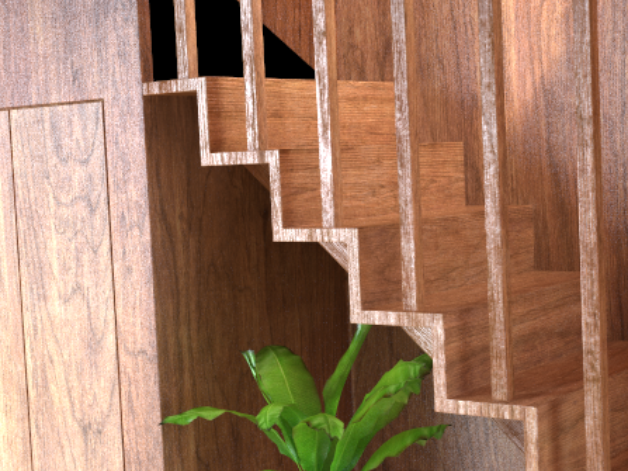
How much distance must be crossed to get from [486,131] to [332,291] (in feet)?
4.05

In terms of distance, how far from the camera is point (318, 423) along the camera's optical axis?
2.61 meters

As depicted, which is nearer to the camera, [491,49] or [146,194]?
[491,49]

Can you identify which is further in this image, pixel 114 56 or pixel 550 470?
pixel 114 56

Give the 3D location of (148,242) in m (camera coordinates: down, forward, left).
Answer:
(0.02, 3.04, 0.41)

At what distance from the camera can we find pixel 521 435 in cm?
287

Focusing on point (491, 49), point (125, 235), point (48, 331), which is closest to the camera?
point (491, 49)

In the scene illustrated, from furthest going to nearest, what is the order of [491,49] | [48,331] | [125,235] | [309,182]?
[48,331] > [125,235] > [309,182] > [491,49]

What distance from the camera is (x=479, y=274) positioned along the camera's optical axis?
3.10m

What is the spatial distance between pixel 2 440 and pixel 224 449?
2.14 feet

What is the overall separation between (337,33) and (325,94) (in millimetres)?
972

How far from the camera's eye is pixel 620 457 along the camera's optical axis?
2732 mm

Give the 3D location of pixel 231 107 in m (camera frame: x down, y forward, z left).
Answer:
(-0.30, 2.96, 0.20)

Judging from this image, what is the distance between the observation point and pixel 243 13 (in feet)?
9.34

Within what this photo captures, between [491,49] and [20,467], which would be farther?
[20,467]

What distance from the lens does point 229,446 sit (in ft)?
10.7

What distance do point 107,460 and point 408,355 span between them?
36.8 inches

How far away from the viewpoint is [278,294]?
11.3 feet

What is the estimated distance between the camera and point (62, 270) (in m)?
3.23

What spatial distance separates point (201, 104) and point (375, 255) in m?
0.56

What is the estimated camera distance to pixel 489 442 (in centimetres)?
347

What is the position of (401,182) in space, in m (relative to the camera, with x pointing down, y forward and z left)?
(-0.11, 2.64, -0.18)

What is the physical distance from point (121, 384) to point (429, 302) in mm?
862
